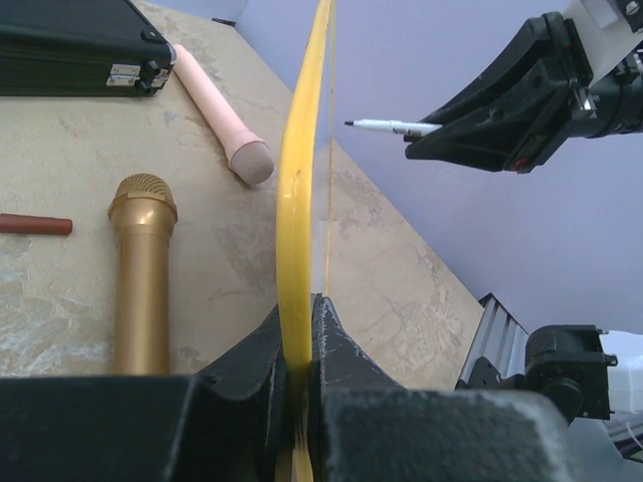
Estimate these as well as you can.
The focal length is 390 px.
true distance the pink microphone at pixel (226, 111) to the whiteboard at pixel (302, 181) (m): 0.428
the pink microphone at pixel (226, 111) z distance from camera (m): 0.465
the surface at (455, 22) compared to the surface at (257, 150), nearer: surface at (257, 150)
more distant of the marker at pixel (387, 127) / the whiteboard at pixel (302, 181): marker
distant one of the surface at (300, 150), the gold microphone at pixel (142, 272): gold microphone at pixel (142, 272)
